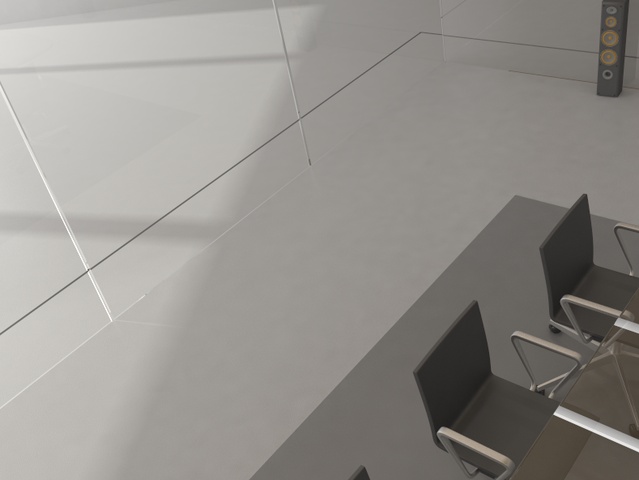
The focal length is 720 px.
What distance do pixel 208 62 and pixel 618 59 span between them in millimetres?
2917

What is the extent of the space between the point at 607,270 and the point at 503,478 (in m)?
1.30

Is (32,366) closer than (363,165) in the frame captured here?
Yes

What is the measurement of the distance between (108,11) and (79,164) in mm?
811

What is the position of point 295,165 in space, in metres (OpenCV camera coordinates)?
(-0.18, -0.54, 5.21)

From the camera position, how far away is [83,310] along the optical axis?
4132mm

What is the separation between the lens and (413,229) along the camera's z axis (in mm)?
4501

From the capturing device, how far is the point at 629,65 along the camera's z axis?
531 centimetres

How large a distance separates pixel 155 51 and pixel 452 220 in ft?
6.70

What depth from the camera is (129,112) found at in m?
4.00

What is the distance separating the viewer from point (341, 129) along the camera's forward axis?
5.51 metres

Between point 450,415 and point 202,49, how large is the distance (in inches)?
105

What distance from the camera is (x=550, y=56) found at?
568cm

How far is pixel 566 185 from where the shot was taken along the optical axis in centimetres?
458

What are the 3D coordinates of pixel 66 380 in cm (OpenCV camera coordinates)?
(-141, 78, 397)

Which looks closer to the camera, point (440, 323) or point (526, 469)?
point (526, 469)

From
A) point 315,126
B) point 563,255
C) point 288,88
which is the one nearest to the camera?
point 563,255

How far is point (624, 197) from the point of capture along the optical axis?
4379 mm

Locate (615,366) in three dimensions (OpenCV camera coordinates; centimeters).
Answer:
(101, 43, 247)

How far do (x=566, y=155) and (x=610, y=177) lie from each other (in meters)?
0.38

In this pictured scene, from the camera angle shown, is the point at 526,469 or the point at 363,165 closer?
the point at 526,469

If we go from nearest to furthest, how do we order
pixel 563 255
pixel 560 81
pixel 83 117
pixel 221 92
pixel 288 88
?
pixel 563 255 < pixel 83 117 < pixel 221 92 < pixel 288 88 < pixel 560 81

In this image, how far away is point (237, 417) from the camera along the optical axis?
11.6ft
